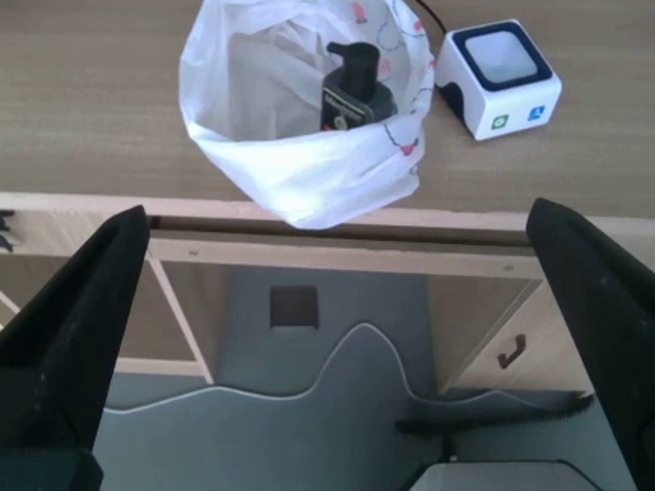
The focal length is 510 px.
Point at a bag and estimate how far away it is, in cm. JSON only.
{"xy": [305, 96], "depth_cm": 57.6}
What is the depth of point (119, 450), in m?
1.05
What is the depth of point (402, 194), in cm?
49.3
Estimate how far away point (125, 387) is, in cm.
112.3
